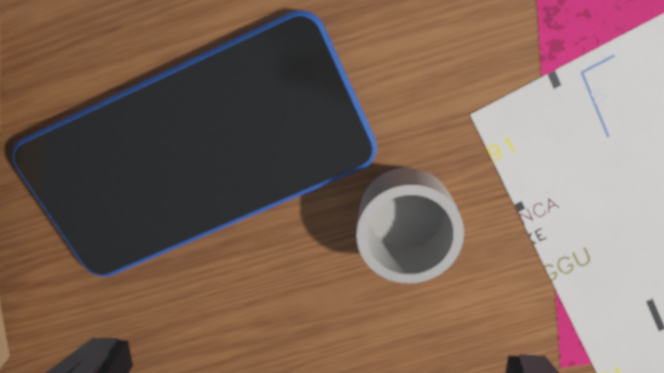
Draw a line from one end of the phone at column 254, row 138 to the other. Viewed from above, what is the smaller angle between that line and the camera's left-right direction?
about 25 degrees
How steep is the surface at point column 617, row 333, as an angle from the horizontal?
about 0 degrees
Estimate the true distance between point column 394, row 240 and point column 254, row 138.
about 85 mm
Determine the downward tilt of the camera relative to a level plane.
about 70 degrees
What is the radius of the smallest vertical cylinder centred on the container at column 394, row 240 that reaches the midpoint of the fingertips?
about 52 mm
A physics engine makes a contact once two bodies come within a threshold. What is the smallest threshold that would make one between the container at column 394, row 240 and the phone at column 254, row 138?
about 9 mm
